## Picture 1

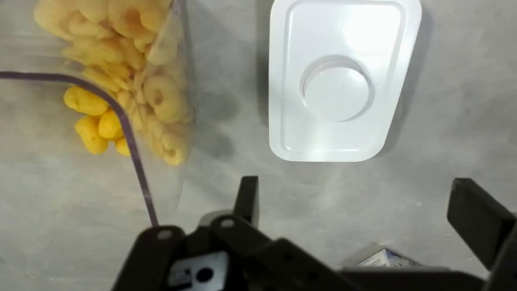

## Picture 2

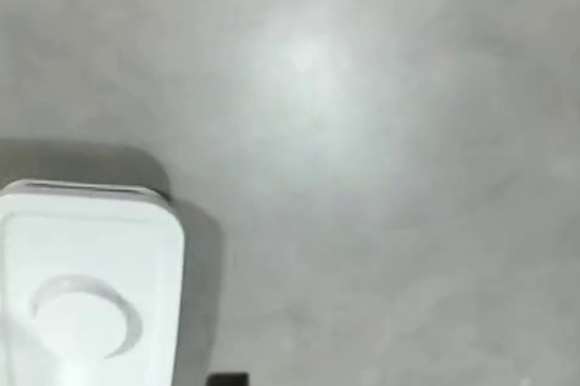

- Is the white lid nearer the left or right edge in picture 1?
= right
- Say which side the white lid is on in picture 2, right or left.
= left
